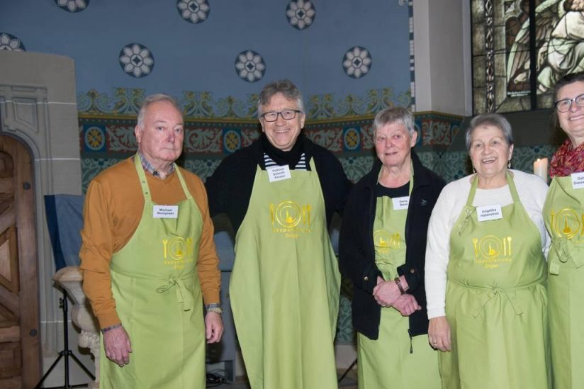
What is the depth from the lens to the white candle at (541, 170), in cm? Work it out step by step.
Opposite edges: (545, 157), (545, 182)
Real size across the line of sight ≈ 12.7 cm
Size in the image = 182 − 157 = 25 px
Focal length ≈ 750 px
Depth = focal length × real size / size in the image = 750 × 12.7 / 25 = 381.0 cm
